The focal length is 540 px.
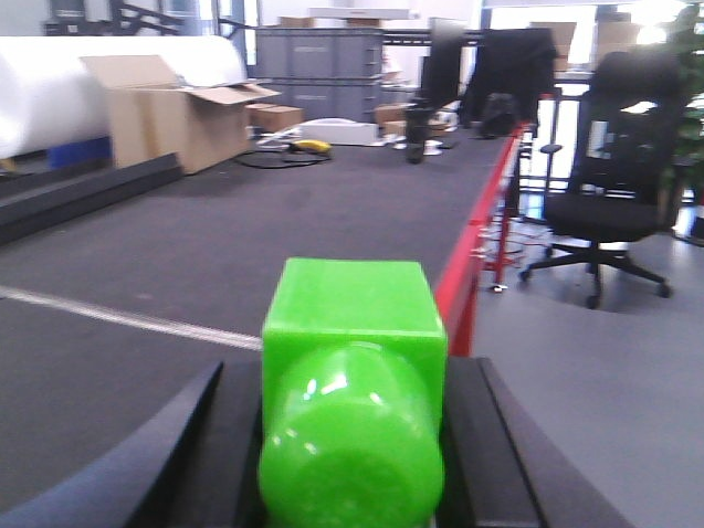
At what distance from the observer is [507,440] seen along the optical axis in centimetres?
9.2

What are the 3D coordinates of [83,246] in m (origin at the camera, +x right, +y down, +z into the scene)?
(-0.553, -0.036, 1.117)

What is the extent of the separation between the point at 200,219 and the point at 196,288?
0.39 m

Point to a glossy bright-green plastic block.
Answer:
(353, 363)

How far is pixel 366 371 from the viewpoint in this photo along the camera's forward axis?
9.2 cm

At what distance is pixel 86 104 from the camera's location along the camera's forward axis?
1.71m

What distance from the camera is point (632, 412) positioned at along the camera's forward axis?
1.84 metres

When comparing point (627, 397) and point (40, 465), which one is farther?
point (627, 397)

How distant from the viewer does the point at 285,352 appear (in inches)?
3.72

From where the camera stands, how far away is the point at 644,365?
6.843ft

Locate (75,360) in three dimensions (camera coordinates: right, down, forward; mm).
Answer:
(-366, 128, 726)

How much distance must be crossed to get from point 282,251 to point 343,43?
161.0 centimetres

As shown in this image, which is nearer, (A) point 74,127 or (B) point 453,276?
(B) point 453,276

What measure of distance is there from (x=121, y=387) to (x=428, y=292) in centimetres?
64.9

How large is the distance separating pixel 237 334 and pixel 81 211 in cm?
73.4

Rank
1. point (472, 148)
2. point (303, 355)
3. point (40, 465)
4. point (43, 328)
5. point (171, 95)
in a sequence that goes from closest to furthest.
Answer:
point (303, 355)
point (40, 465)
point (43, 328)
point (171, 95)
point (472, 148)

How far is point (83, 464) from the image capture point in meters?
0.55

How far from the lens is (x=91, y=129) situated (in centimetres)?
178.8
